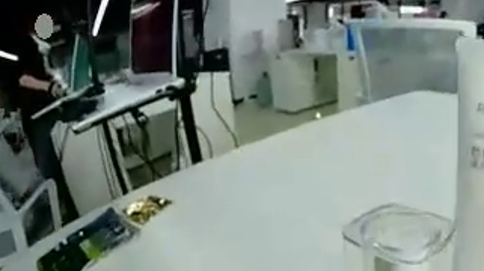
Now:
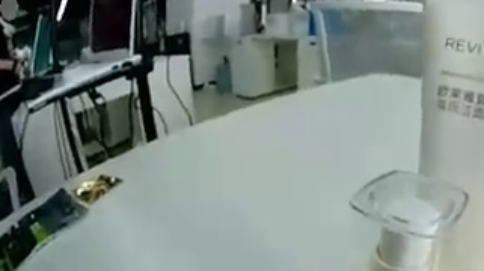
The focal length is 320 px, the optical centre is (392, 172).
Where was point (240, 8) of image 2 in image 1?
[277, 23]
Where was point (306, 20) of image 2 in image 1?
[344, 35]
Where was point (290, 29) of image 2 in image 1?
[328, 44]
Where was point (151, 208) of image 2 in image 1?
[202, 230]
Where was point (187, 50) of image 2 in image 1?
[227, 66]
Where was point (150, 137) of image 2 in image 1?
[195, 158]
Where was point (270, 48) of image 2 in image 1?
[310, 63]
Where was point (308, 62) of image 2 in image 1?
[348, 76]
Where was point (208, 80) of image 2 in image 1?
[249, 94]
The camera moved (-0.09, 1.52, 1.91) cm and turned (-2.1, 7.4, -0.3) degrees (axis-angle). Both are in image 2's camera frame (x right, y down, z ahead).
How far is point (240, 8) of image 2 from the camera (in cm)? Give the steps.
Match in image 1: (277, 23)
Lens distortion: too large to triangulate
Estimated depth ≈ 324.3 cm
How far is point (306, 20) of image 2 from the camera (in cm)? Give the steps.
Match in image 1: (344, 35)
Lens distortion: too large to triangulate
Estimated depth ≈ 272.2 cm
